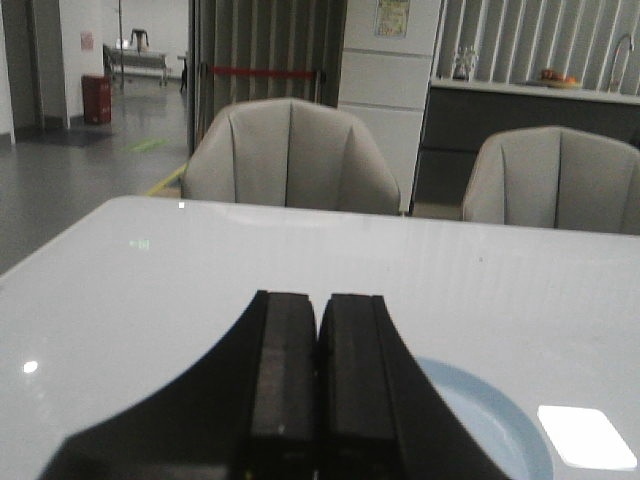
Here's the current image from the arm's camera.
Question: From where the camera stands, is the spot at pixel 41,274 or the spot at pixel 340,465 closer?
Answer: The spot at pixel 340,465

Question: i need the depth for the spot at pixel 145,239
Answer: 27.7 inches

Question: i need the depth for the spot at pixel 260,195
Answer: 44.8 inches

Question: Say how much deeper the spot at pixel 558,178 sits than the spot at pixel 338,256.
Answer: 15.6 inches

Question: the depth at the spot at pixel 474,226?
Answer: 34.9 inches

